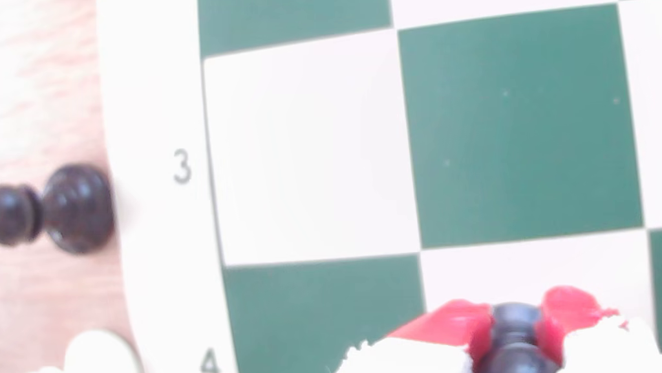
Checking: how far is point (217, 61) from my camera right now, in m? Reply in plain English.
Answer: Point (217, 61) lies at roughly 0.142 meters from the camera.
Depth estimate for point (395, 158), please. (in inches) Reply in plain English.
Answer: Point (395, 158) lies at roughly 5.2 inches from the camera.
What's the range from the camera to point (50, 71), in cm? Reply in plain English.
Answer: The camera is separated from point (50, 71) by 15.7 centimeters.
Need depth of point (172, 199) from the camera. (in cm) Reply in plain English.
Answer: The distance from the camera to point (172, 199) is 14.6 centimeters.
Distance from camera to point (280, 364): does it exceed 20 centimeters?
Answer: no
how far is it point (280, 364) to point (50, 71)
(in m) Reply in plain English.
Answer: The Euclidean distance from point (280, 364) to point (50, 71) measures 0.077 meters.
